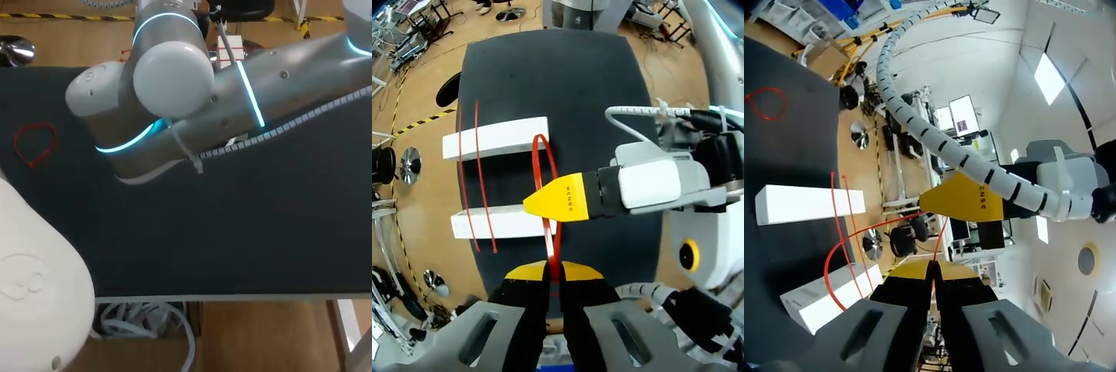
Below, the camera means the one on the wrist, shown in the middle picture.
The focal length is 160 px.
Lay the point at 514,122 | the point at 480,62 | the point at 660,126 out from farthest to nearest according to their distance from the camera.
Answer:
the point at 660,126, the point at 480,62, the point at 514,122

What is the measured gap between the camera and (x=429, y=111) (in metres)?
1.131

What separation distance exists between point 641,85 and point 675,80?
1647 millimetres

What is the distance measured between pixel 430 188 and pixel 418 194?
20.4 cm

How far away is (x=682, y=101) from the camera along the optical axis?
1.305 m

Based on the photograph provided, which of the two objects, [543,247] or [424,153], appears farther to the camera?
[424,153]

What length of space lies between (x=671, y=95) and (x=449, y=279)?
3.122m

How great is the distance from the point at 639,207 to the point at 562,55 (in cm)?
61.7

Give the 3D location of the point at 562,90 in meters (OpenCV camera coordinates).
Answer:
(0.016, -0.307, 0.467)

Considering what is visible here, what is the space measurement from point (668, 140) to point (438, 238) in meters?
2.189

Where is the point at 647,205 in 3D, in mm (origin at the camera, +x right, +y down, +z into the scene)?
(46, 10, 76)

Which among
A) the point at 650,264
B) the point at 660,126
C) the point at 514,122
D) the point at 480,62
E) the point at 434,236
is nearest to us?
the point at 514,122

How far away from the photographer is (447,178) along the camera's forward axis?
119.2cm

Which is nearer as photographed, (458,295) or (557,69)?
(557,69)

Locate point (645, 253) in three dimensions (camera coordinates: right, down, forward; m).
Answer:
(0.330, 0.250, 0.521)

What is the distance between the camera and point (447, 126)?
116.6cm

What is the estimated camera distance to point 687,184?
0.071 meters

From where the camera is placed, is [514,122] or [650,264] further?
[650,264]

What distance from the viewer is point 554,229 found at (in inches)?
14.83

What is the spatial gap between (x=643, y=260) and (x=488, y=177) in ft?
2.060

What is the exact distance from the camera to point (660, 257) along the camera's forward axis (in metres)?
1.373

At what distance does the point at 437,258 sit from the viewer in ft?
4.030

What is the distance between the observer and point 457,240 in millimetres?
1230
